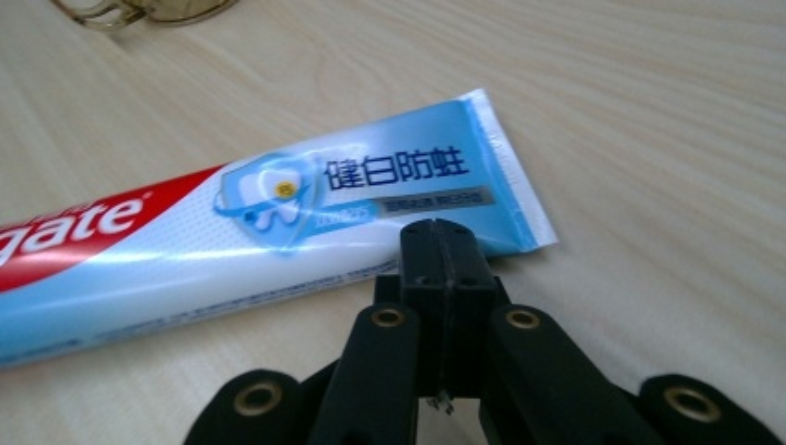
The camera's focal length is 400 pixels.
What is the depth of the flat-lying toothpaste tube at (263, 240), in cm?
11.7
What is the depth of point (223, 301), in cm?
11.1
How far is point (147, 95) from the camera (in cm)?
18.1
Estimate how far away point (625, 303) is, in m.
0.108
